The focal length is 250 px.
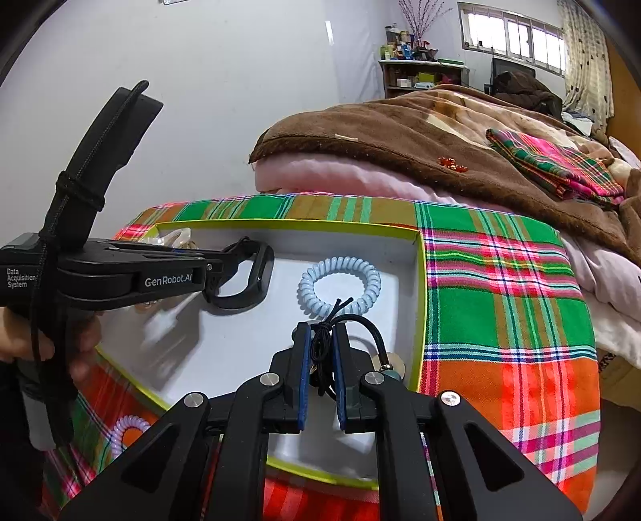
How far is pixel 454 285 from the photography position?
15.5cm

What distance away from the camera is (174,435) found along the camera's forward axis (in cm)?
5.0

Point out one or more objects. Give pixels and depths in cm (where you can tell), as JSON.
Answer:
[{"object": "black wristband", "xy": [261, 280], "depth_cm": 17.2}, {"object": "black cord necklace", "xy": [375, 332]}, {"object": "purple coil hair tie", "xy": [122, 427]}, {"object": "pale blue coil hair tie", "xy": [340, 285]}]

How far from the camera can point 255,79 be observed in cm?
87.3

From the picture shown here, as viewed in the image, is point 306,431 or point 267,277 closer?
point 306,431

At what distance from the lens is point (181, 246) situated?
196 mm

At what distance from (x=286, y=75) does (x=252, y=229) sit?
125.2 cm

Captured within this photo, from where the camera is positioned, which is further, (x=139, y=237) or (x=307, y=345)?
(x=139, y=237)

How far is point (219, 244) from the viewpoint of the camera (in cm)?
22.5

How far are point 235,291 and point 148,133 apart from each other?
0.88m

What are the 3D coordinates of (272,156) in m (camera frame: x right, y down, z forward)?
(-0.086, -0.210, 0.421)

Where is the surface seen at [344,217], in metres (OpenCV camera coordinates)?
(0.024, -0.048, 0.225)

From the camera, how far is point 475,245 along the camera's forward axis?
177 mm

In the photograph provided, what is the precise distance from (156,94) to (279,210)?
0.87 m

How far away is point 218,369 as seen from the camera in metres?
0.14

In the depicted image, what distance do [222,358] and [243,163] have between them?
1093 millimetres

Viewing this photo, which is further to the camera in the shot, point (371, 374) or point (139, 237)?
point (139, 237)

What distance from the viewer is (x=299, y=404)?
2.71 inches
